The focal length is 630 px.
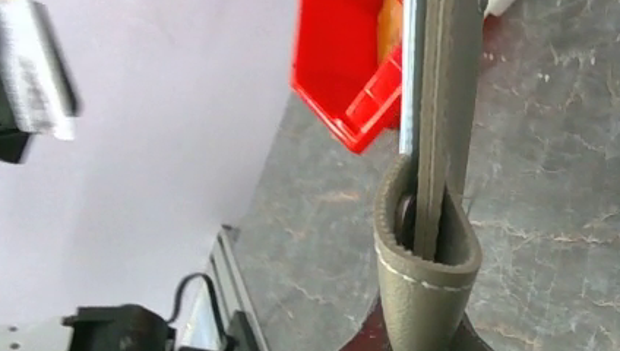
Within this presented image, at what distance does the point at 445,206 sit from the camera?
0.295 feet

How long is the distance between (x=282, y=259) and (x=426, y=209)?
0.522m

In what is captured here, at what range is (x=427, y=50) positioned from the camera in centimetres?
8.5

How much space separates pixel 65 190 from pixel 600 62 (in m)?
0.677

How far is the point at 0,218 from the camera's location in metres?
0.797

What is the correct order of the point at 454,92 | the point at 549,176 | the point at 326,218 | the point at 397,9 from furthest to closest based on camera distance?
1. the point at 326,218
2. the point at 397,9
3. the point at 549,176
4. the point at 454,92

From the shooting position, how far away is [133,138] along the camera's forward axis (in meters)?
0.807

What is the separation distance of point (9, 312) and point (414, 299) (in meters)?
0.848

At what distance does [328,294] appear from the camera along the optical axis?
1.584 feet

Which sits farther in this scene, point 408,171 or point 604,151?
point 604,151

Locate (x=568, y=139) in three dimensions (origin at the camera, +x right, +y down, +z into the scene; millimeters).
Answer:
(120, -17, 280)

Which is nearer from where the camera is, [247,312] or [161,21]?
[247,312]

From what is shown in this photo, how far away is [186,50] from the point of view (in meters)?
0.791

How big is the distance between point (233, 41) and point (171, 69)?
0.079m

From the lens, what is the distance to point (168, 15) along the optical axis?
2.544ft

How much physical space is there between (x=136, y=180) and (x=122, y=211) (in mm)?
43

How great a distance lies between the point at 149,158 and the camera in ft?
2.684

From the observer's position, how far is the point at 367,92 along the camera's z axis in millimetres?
410

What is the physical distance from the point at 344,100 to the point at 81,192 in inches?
18.46

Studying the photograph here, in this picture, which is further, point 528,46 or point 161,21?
point 161,21

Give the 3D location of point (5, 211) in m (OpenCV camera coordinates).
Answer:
(-0.342, 0.044, 0.795)

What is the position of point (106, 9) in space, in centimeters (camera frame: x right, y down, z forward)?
(-21.7, -18.0, 76.0)

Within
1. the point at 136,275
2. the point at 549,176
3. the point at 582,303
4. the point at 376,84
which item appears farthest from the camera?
the point at 136,275
